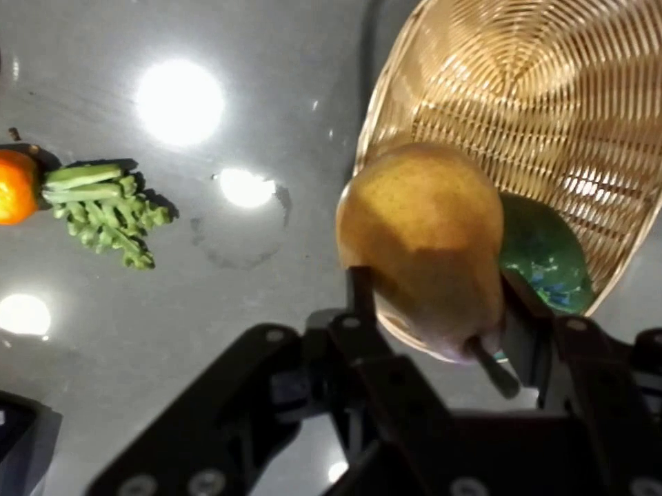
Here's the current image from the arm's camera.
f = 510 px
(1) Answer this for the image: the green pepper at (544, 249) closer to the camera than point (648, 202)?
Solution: Yes
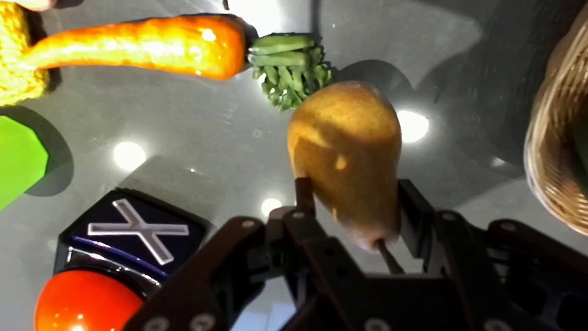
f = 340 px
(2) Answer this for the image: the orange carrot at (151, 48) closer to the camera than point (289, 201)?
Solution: Yes
